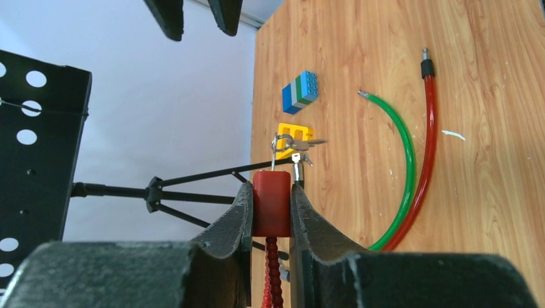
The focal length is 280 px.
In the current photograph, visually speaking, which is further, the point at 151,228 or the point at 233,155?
the point at 233,155

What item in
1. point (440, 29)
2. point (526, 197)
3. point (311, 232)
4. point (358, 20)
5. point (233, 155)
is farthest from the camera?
point (233, 155)

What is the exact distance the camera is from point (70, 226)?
0.619 m

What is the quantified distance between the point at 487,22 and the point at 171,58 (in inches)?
29.83

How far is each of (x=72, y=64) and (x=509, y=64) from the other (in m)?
0.870

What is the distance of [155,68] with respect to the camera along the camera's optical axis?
790 mm

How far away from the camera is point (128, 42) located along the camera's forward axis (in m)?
0.761

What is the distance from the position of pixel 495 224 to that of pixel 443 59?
0.232 m

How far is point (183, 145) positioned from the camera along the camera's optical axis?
0.796 metres

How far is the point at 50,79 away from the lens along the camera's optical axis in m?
0.392

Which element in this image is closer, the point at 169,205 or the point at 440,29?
the point at 440,29

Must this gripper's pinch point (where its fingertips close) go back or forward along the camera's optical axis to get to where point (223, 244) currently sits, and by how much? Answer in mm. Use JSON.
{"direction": "back", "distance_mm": 75}

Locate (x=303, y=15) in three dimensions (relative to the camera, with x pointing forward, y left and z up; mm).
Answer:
(732, -69, 376)

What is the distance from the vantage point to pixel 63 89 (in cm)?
39.9

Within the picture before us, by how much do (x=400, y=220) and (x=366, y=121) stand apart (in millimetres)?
184

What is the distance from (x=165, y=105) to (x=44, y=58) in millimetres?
285

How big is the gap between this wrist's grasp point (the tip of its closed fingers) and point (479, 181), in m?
0.312

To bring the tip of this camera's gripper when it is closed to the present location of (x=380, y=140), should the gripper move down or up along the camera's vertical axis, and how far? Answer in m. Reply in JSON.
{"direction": "up", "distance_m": 0.045}

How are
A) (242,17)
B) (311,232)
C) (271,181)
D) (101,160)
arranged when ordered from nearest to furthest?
(311,232), (271,181), (101,160), (242,17)

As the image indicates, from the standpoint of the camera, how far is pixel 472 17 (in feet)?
1.217

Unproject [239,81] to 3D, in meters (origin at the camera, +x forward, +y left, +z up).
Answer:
(0.931, 0.128, 0.251)

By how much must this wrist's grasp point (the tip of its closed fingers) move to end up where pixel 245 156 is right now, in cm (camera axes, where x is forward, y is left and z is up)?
(74.6, 10.3, 1.9)

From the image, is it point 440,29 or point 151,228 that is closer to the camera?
point 440,29

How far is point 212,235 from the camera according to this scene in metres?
0.082

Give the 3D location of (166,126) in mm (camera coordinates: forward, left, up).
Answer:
(781, 312, 85)

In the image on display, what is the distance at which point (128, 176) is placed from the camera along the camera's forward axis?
70.7cm

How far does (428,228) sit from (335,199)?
0.604 feet
